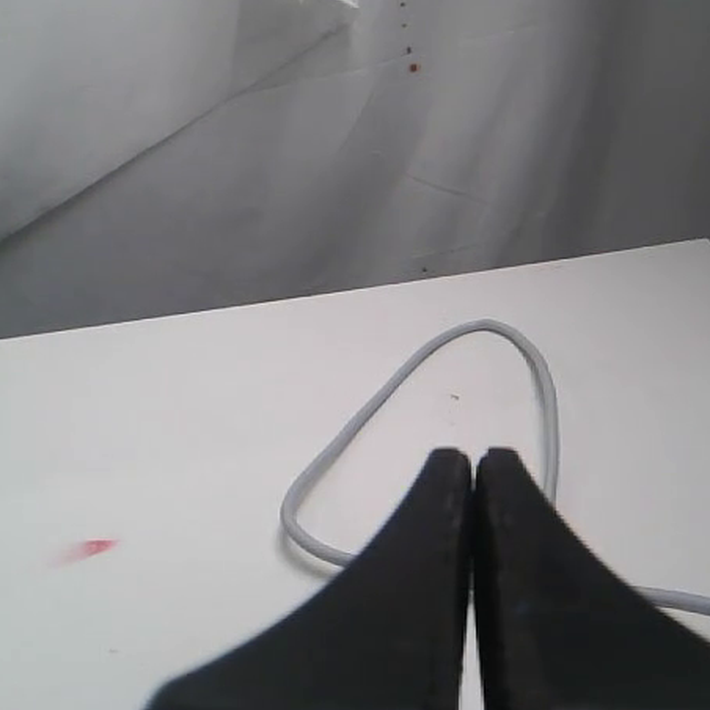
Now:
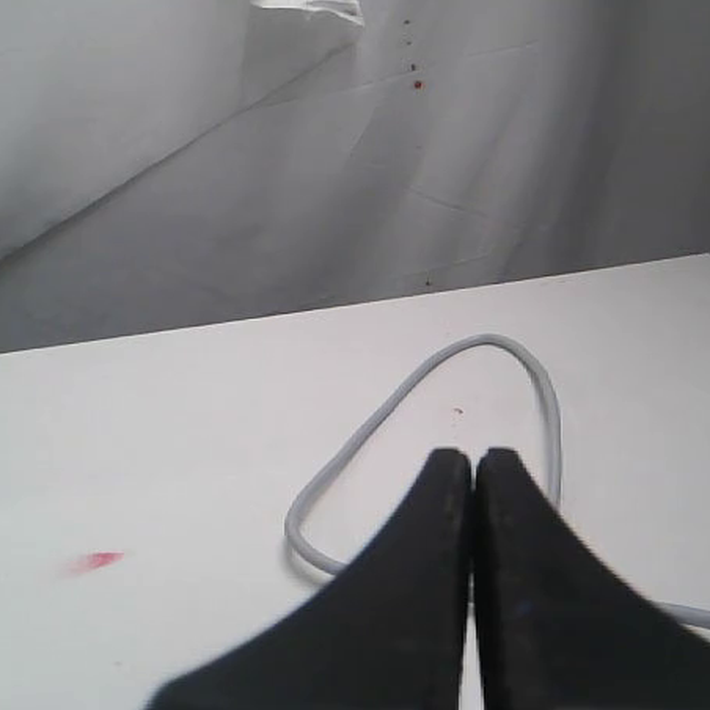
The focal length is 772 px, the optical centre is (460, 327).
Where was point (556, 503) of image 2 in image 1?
[553, 492]
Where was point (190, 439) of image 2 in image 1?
[185, 426]
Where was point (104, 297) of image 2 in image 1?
[98, 283]
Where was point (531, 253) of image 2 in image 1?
[528, 239]
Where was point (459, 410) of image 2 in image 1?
[455, 396]
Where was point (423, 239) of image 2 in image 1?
[419, 225]
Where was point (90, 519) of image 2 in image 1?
[84, 506]
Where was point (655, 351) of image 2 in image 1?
[653, 336]
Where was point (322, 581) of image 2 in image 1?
[320, 571]
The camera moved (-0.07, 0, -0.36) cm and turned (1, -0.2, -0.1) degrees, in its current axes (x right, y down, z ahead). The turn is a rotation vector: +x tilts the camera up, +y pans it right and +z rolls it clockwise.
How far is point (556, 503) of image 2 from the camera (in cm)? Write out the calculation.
In image 1: (553, 492)
Lens distortion: small
Without the rotation = (553, 492) rotated by (-1, 0.2, 0.1) degrees = (556, 506)
Disparity in y = 506 - 503 = 3 px, too small to triangulate
Estimated depth: about 42.7 cm
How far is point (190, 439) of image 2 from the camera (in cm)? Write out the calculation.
In image 1: (185, 426)
Lens distortion: small
Without the rotation = (185, 426) rotated by (-1, 0.2, 0.1) degrees = (187, 439)
Disparity in x = 187 - 190 = -3 px, too small to triangulate
Estimated depth: about 51.0 cm
